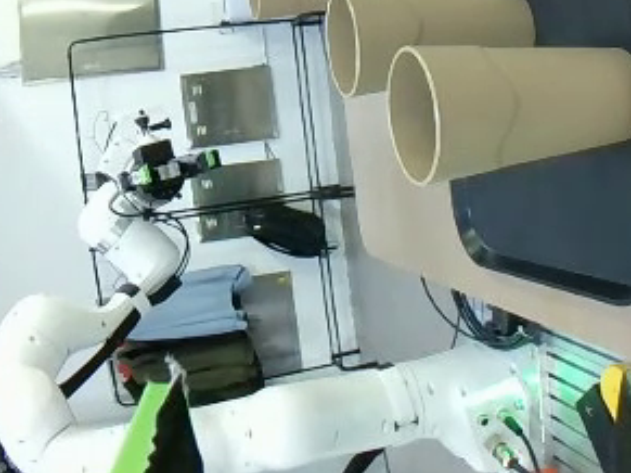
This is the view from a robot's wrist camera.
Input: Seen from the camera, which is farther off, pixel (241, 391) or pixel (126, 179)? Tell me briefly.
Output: That would be pixel (241, 391).
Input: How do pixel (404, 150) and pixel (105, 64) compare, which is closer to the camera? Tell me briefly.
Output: Pixel (404, 150) sits closer.
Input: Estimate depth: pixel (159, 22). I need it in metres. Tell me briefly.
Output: 4.24 m, roughly.
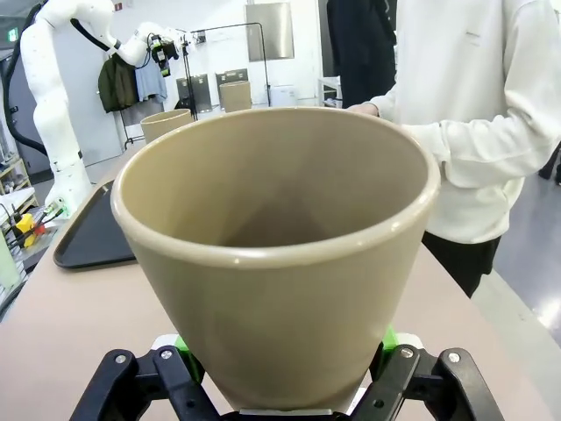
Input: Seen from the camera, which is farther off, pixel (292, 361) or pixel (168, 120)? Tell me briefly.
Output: That would be pixel (168, 120).
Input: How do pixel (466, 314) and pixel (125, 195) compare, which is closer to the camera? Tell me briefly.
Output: Pixel (125, 195) sits closer.
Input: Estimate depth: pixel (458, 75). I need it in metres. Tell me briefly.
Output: 0.45 m, roughly.
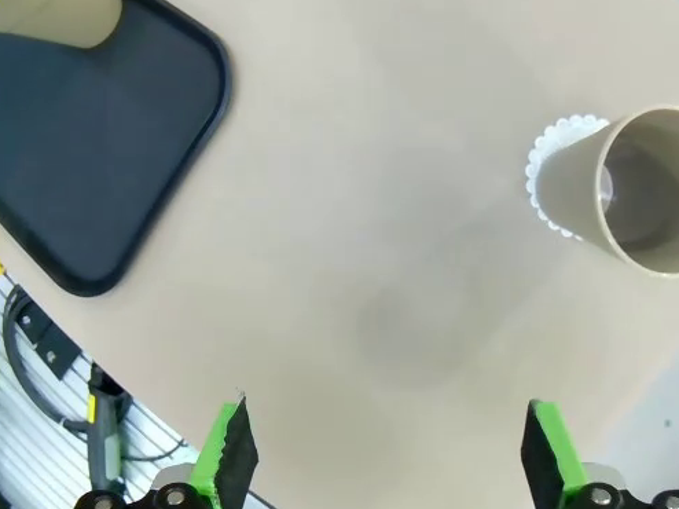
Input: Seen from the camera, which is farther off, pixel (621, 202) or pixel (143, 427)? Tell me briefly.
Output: That would be pixel (143, 427).
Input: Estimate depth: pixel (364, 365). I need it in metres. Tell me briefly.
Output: 0.40 m, roughly.
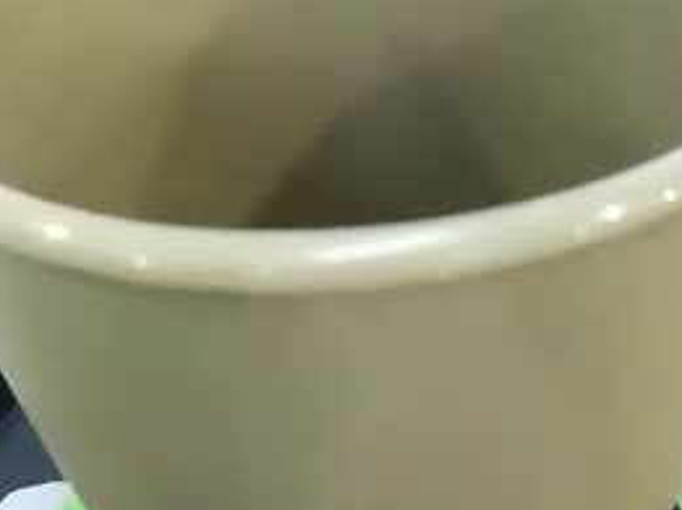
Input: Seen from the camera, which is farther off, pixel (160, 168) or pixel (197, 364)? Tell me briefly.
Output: That would be pixel (160, 168).
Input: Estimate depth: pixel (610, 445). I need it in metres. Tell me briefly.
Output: 0.07 m, roughly.
